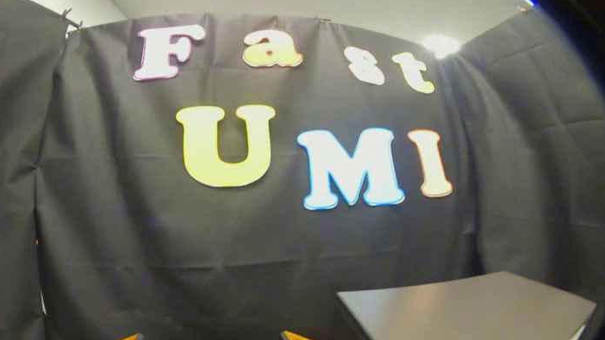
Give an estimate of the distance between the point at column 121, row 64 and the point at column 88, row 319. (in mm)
1033 mm

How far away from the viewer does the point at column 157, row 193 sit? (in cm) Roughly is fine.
76 cm

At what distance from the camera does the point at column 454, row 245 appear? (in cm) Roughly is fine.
97 cm

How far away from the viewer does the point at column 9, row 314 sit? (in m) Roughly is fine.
0.32 m

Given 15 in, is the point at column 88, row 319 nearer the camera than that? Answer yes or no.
No

